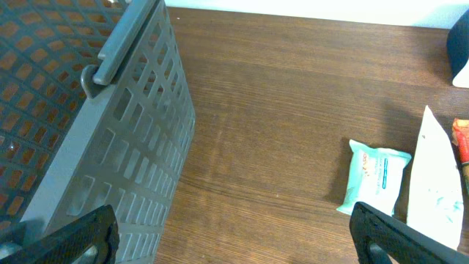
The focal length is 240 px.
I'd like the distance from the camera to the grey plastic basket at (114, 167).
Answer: It's about 193 mm away.
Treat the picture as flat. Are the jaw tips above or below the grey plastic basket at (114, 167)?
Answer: The jaw tips appear below the grey plastic basket at (114, 167) in the picture.
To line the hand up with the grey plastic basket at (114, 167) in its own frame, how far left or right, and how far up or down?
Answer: Shift 98 mm left and 38 mm down.
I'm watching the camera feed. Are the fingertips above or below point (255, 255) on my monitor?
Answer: In the image, the fingertips are above point (255, 255).
